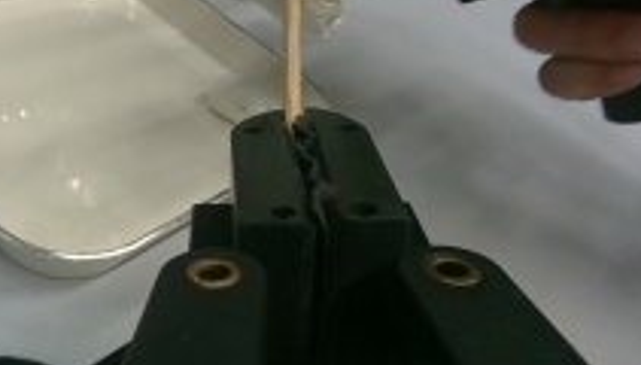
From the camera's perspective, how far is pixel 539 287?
0.897 ft

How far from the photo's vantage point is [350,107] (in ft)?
1.028

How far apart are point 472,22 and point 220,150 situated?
0.247 meters

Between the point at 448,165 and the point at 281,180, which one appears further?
the point at 448,165

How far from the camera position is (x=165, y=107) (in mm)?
258

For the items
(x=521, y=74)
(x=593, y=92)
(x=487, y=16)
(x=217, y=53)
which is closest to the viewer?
(x=593, y=92)

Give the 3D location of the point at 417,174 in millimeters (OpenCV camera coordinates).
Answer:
(41, -4, 295)

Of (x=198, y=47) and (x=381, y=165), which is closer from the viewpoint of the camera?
(x=381, y=165)

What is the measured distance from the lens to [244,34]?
285 mm

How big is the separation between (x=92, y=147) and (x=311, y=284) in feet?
0.550

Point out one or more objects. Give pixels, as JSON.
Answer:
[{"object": "thin wooden skewer", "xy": [290, 68]}]

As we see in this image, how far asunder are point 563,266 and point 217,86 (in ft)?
0.533

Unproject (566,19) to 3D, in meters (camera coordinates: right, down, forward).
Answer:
(0.086, -0.058, 0.243)

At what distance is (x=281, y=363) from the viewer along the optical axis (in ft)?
0.276

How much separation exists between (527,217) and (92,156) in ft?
0.619

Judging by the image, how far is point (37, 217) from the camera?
198 mm

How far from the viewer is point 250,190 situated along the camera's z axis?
0.285 ft

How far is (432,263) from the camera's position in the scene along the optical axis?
78 mm
